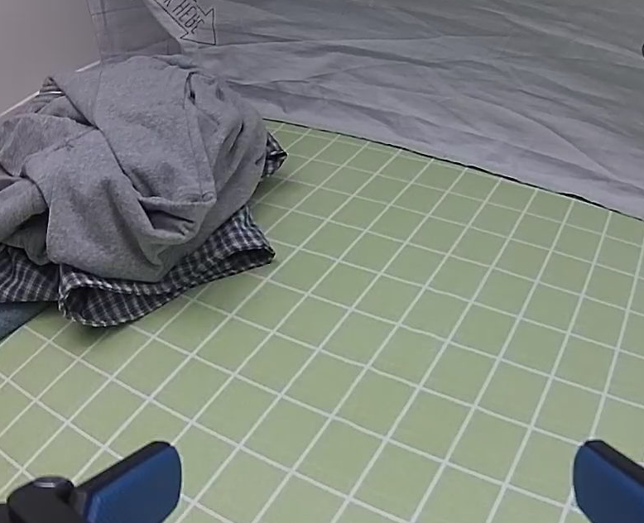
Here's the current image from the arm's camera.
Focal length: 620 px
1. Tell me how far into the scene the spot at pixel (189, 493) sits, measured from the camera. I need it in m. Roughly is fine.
0.34 meters
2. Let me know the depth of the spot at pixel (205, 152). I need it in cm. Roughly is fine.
48 centimeters
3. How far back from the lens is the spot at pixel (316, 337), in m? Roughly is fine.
0.43 meters
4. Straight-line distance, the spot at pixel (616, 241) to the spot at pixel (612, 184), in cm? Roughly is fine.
8 centimeters
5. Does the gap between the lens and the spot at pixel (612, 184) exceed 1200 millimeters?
no
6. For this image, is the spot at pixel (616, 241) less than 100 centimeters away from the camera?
yes
